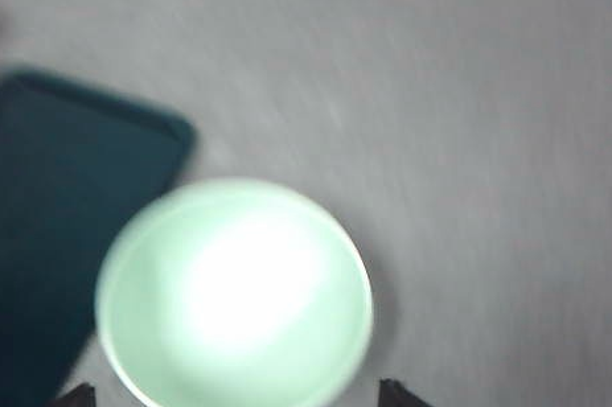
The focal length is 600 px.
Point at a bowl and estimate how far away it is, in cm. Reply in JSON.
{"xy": [234, 304], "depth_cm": 36.2}
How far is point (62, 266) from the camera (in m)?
0.368
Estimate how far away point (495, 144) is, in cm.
40.8
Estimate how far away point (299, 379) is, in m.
0.337
